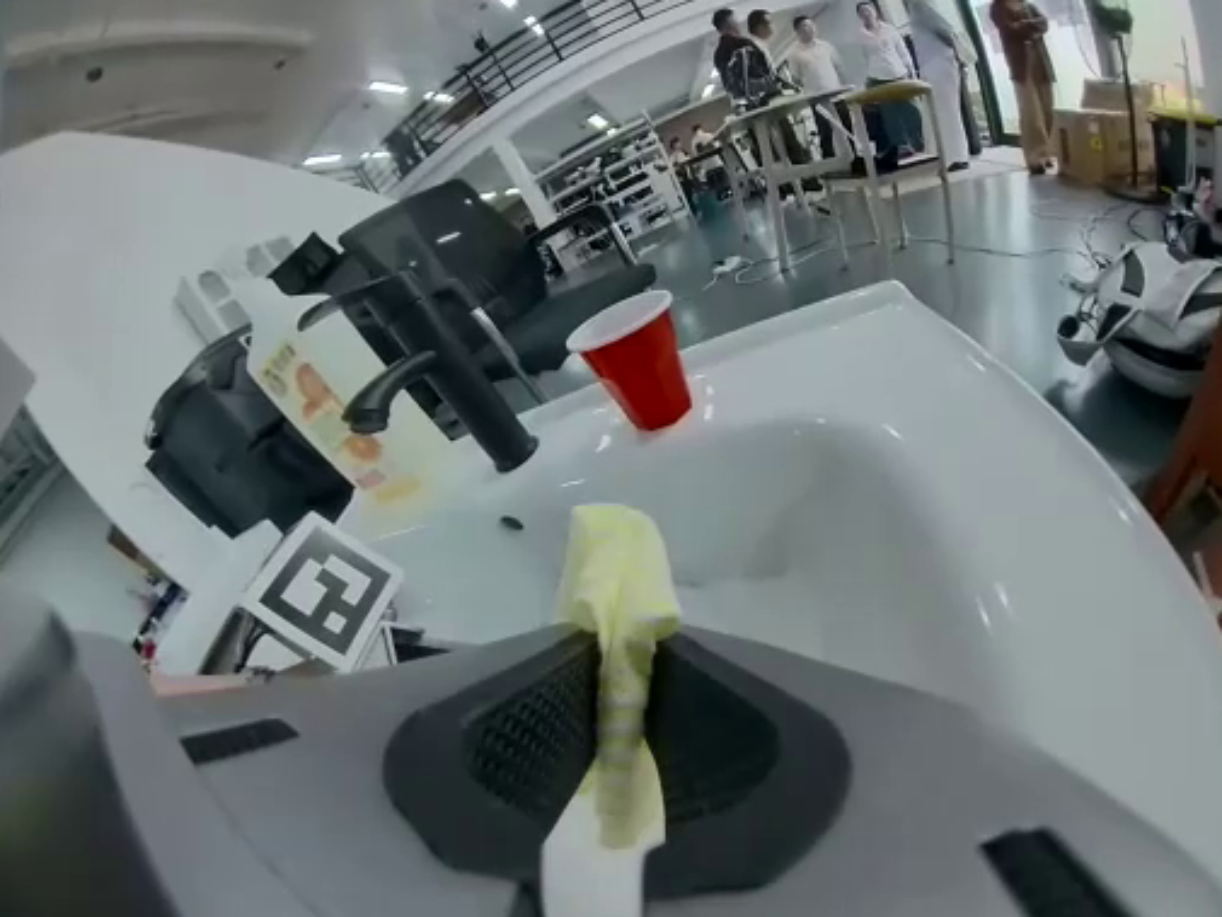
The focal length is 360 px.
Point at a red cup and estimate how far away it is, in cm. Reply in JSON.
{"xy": [640, 364], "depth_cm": 21.7}
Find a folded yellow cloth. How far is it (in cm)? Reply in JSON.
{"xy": [618, 606], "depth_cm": 9.5}
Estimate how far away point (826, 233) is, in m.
1.802
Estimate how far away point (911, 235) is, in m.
1.377
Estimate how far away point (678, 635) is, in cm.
8.7
